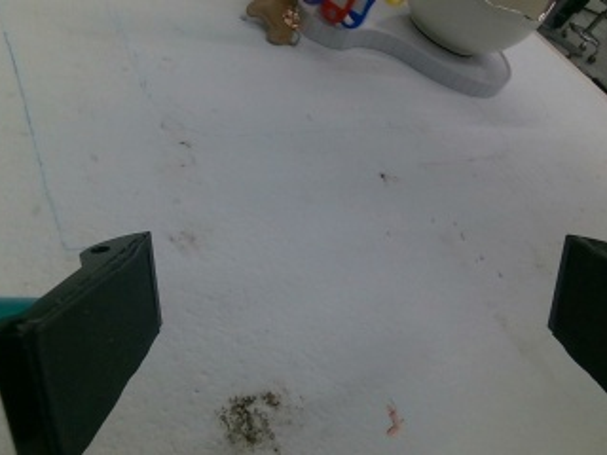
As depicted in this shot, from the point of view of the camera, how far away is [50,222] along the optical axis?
0.15m

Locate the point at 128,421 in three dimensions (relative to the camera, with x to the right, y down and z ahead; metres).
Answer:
(-0.054, 0.059, 0.126)

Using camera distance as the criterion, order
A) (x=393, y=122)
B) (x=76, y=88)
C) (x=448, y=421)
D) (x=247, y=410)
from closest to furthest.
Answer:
(x=247, y=410) → (x=448, y=421) → (x=76, y=88) → (x=393, y=122)

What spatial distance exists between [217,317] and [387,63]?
10.80 inches

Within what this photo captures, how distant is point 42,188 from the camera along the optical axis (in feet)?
0.53

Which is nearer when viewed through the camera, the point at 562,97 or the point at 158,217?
the point at 158,217

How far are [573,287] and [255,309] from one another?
111 millimetres

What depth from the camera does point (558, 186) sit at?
0.33m

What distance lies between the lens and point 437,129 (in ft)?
1.01

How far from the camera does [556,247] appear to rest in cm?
27.8

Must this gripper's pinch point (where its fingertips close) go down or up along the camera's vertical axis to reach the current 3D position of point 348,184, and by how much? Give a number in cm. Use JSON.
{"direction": "up", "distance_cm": 3.1}

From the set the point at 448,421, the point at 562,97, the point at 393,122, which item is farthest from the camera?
the point at 562,97

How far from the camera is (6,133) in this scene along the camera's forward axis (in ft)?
0.55

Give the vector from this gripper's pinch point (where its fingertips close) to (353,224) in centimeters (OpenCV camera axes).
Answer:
(1.4, -0.9, 10.1)

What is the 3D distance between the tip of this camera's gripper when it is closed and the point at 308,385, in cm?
6.7

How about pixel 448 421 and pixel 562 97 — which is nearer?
pixel 448 421

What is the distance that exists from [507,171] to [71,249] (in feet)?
0.97

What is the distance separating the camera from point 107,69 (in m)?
0.21

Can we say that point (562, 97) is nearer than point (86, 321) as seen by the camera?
No

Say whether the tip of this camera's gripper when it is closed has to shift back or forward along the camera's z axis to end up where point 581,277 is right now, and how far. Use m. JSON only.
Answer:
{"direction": "back", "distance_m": 0.028}

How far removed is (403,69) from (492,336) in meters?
0.24

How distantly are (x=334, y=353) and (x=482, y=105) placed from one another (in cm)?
30.1

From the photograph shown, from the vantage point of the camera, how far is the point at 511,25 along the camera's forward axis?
33.2 centimetres

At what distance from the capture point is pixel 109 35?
0.747 feet

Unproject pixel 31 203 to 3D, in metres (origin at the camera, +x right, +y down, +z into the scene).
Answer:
(-0.101, -0.009, 0.155)

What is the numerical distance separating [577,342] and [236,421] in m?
0.10

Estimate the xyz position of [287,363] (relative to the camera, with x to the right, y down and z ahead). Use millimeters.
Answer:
(-6, 52, 157)
